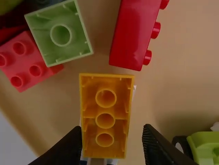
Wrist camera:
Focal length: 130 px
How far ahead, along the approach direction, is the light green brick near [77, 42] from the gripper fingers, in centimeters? 1.9 cm
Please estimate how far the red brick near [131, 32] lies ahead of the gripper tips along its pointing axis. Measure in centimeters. 0.8 cm
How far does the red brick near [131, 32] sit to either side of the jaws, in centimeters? Right: 1.0 cm
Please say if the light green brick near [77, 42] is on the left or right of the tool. Left
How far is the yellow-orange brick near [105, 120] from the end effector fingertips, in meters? 0.011 m
